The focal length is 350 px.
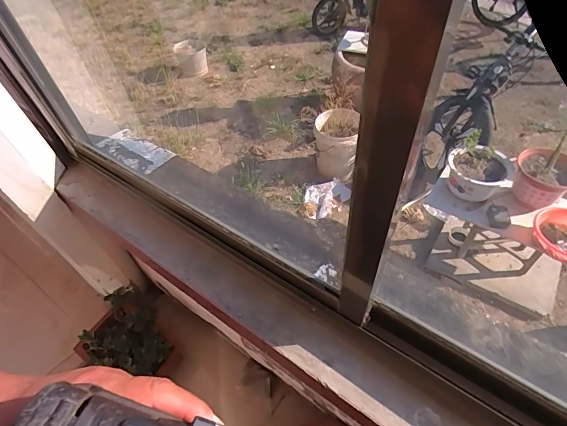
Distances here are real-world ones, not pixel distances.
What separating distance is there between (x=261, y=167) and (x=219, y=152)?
0.342 meters

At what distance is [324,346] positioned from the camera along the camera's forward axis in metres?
0.624

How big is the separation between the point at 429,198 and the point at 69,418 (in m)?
1.625

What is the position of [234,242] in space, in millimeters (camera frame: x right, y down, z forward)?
(-97, 58, 686)

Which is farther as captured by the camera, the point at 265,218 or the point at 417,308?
the point at 265,218

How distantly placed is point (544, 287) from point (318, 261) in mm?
1374

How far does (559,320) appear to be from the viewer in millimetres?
1490

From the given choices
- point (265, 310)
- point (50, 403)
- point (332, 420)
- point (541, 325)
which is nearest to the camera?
point (50, 403)

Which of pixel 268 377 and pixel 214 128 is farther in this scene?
pixel 214 128

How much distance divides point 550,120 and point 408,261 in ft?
4.249

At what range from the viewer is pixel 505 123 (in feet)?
7.028

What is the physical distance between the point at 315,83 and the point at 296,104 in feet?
0.611

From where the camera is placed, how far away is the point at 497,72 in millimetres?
1554

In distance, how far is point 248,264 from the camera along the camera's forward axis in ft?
2.277

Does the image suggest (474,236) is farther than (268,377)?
Yes

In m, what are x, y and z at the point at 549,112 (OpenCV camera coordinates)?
(1.645, -0.622, 2.153)

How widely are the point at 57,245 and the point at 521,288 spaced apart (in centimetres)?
184.7

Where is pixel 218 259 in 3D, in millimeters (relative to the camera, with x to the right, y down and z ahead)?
(-138, 100, 742)

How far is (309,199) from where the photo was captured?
202.7 cm

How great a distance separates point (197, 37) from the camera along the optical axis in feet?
7.511

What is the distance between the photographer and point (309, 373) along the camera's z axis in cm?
59.4

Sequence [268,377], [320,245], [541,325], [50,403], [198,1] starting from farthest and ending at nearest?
[198,1]
[541,325]
[268,377]
[320,245]
[50,403]

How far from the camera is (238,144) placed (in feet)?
7.399
